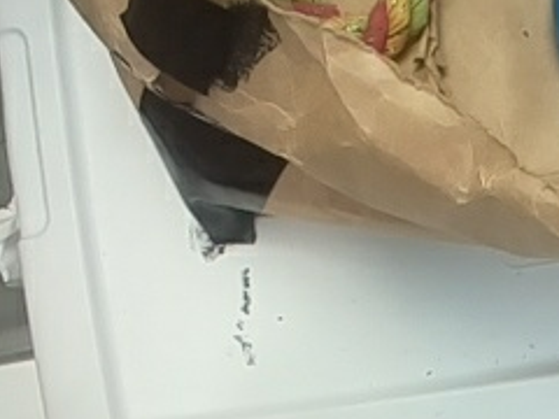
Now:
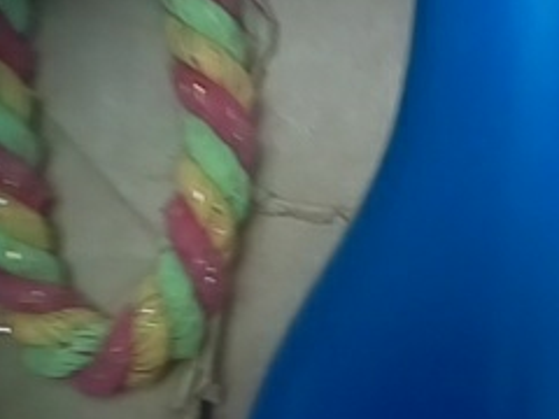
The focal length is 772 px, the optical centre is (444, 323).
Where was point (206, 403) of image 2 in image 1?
[434, 64]
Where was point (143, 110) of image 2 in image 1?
out of view
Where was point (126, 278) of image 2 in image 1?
out of view
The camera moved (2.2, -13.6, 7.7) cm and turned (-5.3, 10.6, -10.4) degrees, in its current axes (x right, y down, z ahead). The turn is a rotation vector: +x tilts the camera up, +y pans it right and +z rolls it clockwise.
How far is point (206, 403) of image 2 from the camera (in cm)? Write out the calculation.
Match in image 1: (434, 64)
Lens distortion: small
With the camera's turn undone = (434, 64) rotated by (5.3, -10.6, 10.4) degrees = (343, -33)
Parallax in y = -33 − 403 = -436 px
Pixels from centre = -33 − 323 = -356 px
Depth = (focal length × move down − pixels from centre × move ahead) ÷ parallax = (772 × (-13.6) − (-356) × 7.7) ÷ (-436) = (-10499.2 − (-2741.2)) ÷ (-436) = -7758 ÷ (-436) = 17.8 cm
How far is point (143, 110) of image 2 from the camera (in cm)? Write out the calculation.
Match in image 1: out of view, so can't triangulate
Depth by eye ≈ 16.8 cm
